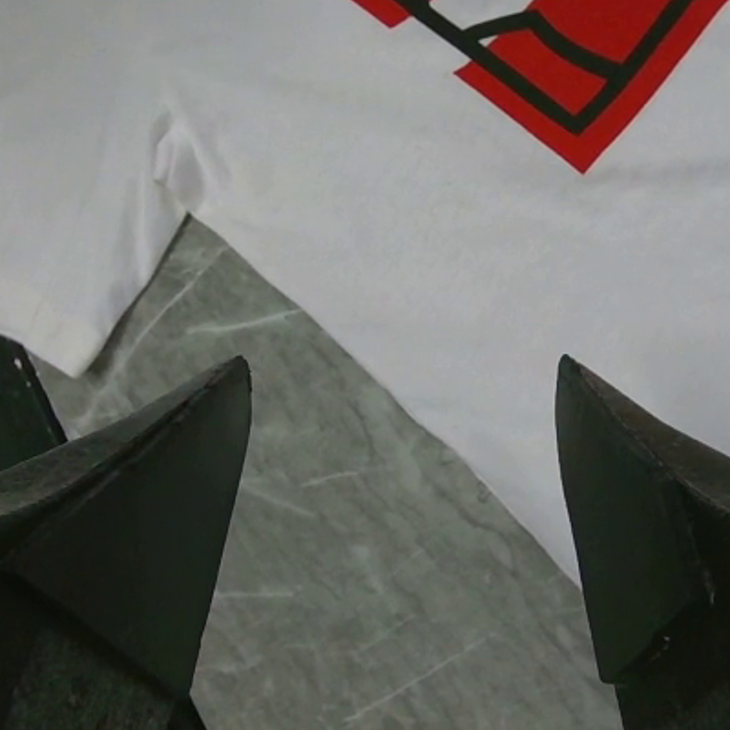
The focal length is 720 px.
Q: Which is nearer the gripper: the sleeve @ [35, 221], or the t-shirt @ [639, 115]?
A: t-shirt
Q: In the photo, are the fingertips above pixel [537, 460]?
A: yes
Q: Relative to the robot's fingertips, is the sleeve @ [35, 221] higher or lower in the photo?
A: higher
